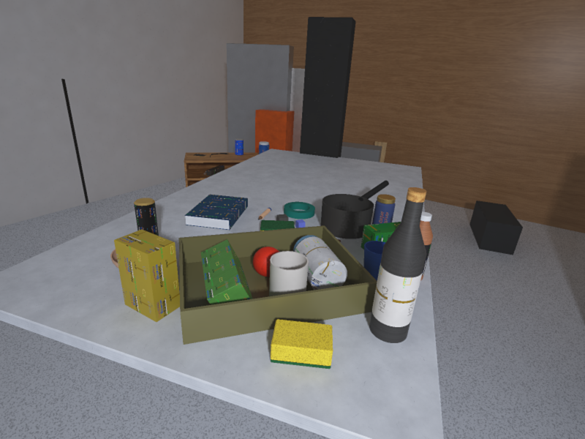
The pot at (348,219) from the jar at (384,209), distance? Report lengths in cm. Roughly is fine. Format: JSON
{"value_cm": 11}

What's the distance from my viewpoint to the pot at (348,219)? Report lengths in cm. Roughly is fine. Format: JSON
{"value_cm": 105}

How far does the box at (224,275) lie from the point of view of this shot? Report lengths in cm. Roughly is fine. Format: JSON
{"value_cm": 68}

